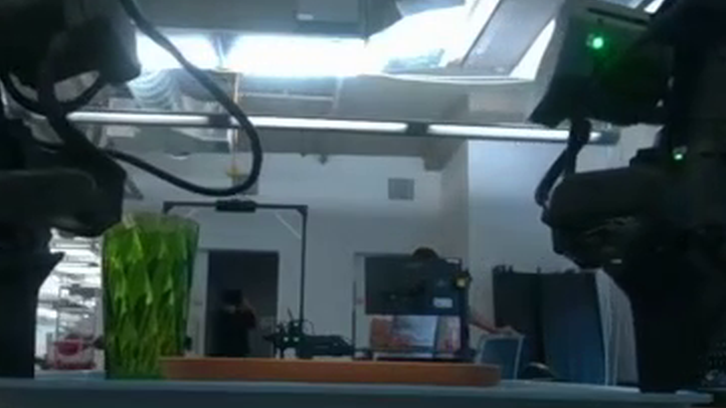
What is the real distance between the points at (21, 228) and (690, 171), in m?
0.356
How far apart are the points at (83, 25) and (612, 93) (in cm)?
29.1
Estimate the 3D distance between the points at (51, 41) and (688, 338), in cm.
36.4
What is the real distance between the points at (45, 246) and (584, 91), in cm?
31.1
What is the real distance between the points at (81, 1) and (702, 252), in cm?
34.2
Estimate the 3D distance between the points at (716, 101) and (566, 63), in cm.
8.3
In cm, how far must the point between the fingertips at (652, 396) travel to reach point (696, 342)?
3.7
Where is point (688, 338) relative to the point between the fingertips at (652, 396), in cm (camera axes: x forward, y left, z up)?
-1.5, -1.1, 3.3
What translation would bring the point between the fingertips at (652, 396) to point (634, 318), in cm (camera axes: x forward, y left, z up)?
0.5, 0.7, 4.3
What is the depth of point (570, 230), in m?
0.357
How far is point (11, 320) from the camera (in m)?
0.338
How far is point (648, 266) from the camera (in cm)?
35.1
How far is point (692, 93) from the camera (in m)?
0.370
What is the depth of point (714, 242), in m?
0.344
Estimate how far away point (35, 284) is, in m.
0.342
